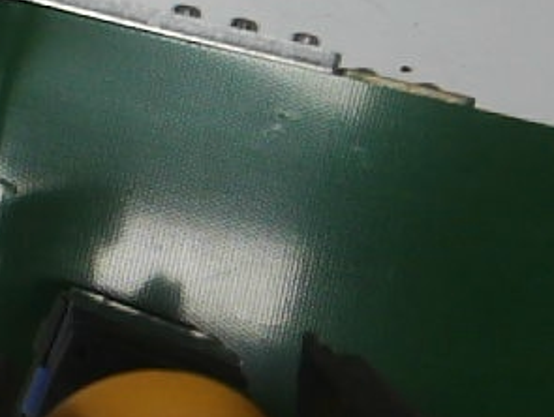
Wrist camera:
* **estimated 3D distance, the spot at pixel <352, 241> to the spot at pixel <278, 179>:** 0.02 m
* **distance the spot at pixel <139, 307> to the spot at pixel <19, 186>:** 0.04 m
* **Euclidean the spot at pixel <400, 233>–the spot at pixel <243, 402>:** 0.10 m
* **the spot at pixel <243, 402> depth estimate:** 0.12 m
* **depth reading for the spot at pixel <352, 241>:** 0.21 m
* **depth to the spot at pixel <532, 256>:** 0.22 m
* **the spot at pixel <278, 179> distance to camera:** 0.21 m
